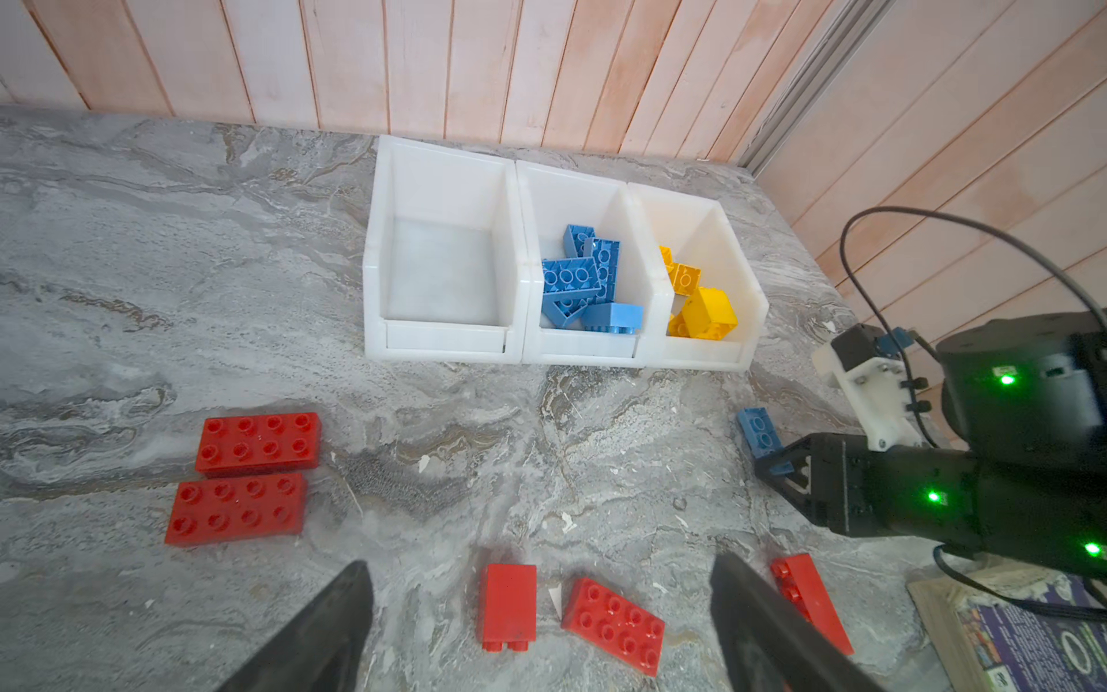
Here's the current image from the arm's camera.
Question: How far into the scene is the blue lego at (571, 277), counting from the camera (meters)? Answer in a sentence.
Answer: The blue lego at (571, 277) appears at a camera distance of 0.360 m.

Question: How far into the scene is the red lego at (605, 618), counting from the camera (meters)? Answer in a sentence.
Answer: The red lego at (605, 618) appears at a camera distance of 0.261 m.

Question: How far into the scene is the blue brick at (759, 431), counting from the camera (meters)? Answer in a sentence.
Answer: The blue brick at (759, 431) appears at a camera distance of 0.386 m.

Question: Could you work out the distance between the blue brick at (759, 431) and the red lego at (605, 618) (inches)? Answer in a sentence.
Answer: In the real scene, the blue brick at (759, 431) and the red lego at (605, 618) are separated by 9.2 in, point to point.

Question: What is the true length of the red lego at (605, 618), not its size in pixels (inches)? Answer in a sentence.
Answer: Lengthwise, the red lego at (605, 618) comes in at around 2.7 in.

